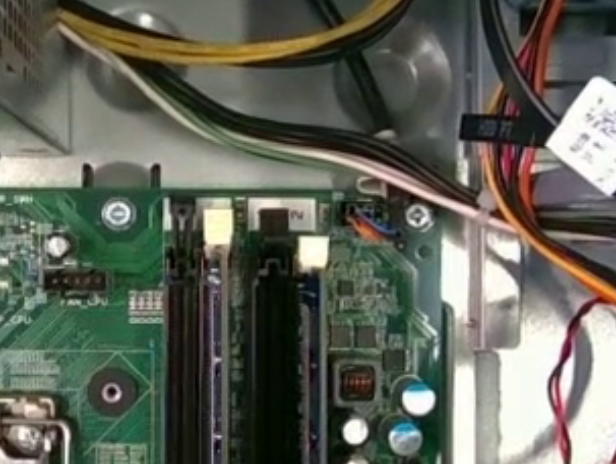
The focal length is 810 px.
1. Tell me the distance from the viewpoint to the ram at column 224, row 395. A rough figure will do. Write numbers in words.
Seven inches.
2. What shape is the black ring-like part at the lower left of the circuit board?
Round, with a central hole
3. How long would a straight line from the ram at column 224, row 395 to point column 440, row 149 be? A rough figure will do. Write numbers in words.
Three inches.
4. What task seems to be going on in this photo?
Assembling or servicing a computer
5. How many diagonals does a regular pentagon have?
A regular pentagon has five diagonals.
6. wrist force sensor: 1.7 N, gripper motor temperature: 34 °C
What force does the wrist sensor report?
1.7 N
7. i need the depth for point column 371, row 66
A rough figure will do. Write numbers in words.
Eight inches.
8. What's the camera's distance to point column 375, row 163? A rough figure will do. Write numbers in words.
Eight inches.
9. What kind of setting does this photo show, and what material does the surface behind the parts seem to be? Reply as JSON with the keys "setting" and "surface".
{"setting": "inside of a computer case", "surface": "metal"}
